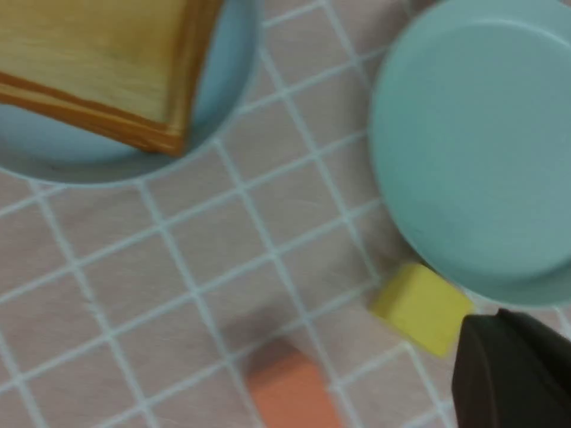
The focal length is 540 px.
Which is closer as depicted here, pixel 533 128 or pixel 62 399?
pixel 62 399

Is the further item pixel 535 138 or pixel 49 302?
pixel 535 138

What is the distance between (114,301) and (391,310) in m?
0.149

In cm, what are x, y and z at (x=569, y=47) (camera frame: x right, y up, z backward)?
(19.8, 11.6, -37.7)

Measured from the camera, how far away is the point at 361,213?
330 millimetres

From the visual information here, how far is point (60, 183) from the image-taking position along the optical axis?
0.898 ft

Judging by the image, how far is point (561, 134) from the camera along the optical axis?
1.207ft

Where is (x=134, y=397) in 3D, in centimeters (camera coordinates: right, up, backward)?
(-8.0, -9.8, -28.6)

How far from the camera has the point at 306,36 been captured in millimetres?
346

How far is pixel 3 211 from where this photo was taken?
0.288 meters

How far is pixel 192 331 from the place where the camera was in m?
0.298

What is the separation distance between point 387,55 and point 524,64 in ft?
0.330

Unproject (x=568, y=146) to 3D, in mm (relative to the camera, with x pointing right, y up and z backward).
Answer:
(193, 46, -368)

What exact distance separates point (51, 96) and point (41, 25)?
32 mm

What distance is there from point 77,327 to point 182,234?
7.4 centimetres

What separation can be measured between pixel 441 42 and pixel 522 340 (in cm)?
29.0

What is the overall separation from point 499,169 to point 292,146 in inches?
5.47

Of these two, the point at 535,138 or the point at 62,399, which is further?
the point at 535,138

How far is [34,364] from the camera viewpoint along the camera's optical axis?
0.278m

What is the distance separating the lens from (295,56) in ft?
1.120

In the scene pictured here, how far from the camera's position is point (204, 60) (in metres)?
0.278
